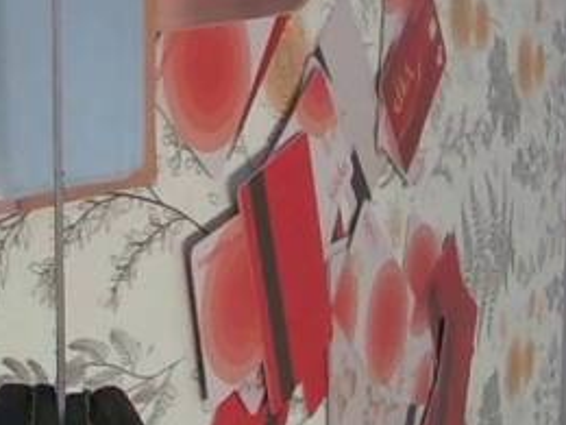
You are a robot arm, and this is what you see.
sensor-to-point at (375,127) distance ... 16.7 in
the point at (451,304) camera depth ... 21.2 in
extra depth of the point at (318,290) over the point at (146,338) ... 3.8 in
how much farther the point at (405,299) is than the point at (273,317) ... 5.1 in
